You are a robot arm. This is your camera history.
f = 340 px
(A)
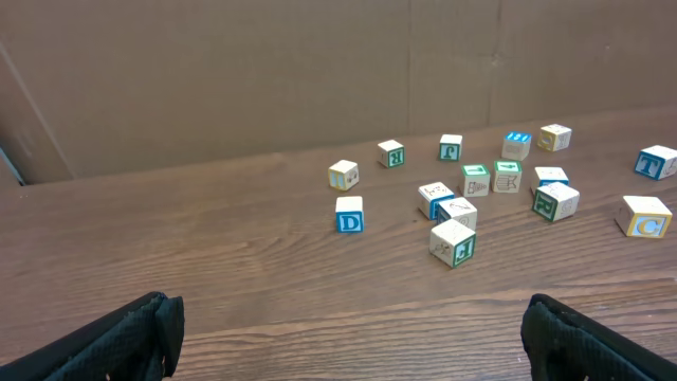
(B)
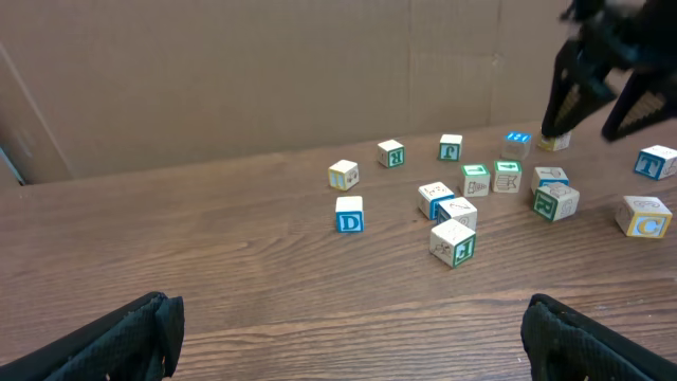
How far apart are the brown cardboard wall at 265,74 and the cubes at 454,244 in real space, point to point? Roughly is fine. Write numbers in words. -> forty-two centimetres
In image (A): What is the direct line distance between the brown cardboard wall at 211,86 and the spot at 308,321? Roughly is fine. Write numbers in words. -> forty-five centimetres
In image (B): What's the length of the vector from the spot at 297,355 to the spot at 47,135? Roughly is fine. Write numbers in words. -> sixty-five centimetres
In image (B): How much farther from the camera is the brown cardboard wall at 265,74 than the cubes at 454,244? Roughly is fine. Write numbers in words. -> twenty-six centimetres
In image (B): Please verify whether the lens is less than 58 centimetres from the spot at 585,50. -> yes
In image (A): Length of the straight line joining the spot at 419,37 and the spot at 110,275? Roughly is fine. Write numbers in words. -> fifty-four centimetres
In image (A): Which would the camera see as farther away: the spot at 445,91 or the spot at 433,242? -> the spot at 445,91
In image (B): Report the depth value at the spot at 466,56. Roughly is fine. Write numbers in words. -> fifty-seven centimetres
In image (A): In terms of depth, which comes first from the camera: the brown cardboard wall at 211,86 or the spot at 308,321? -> the spot at 308,321
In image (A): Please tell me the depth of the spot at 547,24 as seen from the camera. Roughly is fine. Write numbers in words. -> fifty-five centimetres
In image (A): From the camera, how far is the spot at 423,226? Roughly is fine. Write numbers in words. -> thirty-nine centimetres
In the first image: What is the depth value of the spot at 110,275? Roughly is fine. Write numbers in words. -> thirty-seven centimetres
